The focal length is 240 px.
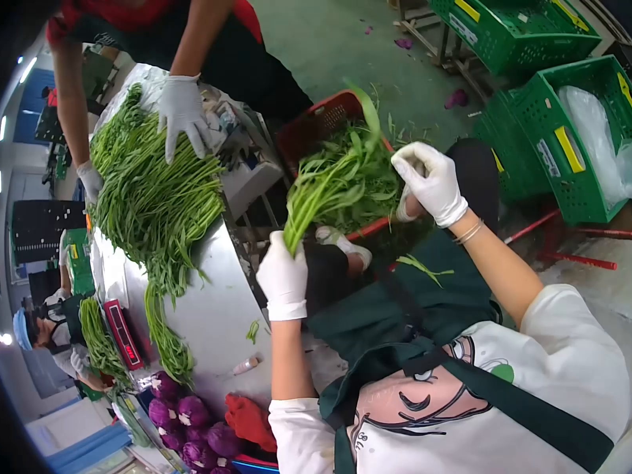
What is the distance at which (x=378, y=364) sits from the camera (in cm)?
28.2

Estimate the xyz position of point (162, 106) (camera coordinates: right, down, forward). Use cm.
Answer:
(-31.6, -25.8, 36.1)

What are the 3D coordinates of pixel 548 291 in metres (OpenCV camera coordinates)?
(0.324, 0.076, 0.216)

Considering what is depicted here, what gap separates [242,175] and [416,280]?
30.94 inches

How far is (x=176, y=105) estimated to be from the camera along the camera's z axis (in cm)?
35.4

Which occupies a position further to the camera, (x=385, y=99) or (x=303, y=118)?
(x=385, y=99)

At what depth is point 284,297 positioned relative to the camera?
34.5 cm

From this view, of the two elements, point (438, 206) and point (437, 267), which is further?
point (437, 267)

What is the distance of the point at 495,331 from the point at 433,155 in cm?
23.7

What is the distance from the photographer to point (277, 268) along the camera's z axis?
0.36 meters

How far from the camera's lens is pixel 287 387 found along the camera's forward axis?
33.6 centimetres

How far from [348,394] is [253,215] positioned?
1057mm

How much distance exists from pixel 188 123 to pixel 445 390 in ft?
1.88

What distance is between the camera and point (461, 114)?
97.6cm

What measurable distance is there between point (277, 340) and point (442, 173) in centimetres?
33.4

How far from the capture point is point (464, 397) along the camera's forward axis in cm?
16.8

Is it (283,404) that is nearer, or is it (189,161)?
(283,404)

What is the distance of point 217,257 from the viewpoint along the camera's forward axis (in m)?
0.51

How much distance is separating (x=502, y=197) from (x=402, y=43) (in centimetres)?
108.0

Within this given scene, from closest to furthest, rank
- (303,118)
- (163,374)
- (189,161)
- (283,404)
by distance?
(283,404) < (189,161) < (163,374) < (303,118)

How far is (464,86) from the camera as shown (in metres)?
0.93

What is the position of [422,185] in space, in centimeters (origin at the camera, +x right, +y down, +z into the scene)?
(13.7, -6.8, 28.8)

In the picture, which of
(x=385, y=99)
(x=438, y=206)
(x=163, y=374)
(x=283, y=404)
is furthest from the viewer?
(x=385, y=99)
